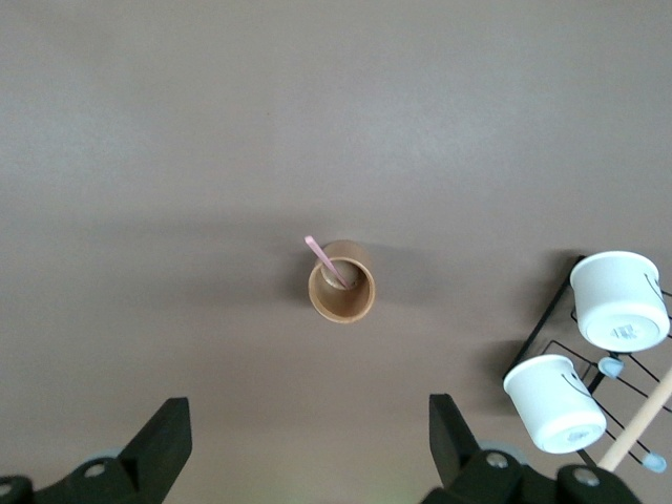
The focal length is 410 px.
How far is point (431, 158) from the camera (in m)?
0.56
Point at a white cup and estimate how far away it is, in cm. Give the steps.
Pixel: (563, 419)
Edge pixels: (523, 422), (585, 386)
Apparent size = √((585 - 523)² + (422 - 386)²) = 72 px
Real size ≈ 8.6 cm
Depth = focal length · real size / apparent size = 410 · 8.6 / 72 = 49.0 cm
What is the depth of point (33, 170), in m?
0.59
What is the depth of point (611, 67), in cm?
52.9
